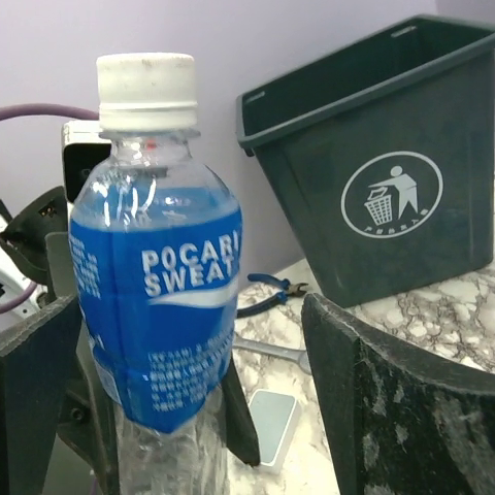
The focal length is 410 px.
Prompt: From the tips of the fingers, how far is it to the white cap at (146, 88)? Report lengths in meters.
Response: It measures 0.076 m.

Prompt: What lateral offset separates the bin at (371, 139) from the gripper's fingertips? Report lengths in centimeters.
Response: Probably 20.8 cm to the right.

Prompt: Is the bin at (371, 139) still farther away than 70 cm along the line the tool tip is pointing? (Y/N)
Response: N.

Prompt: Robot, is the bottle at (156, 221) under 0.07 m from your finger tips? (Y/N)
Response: Y.

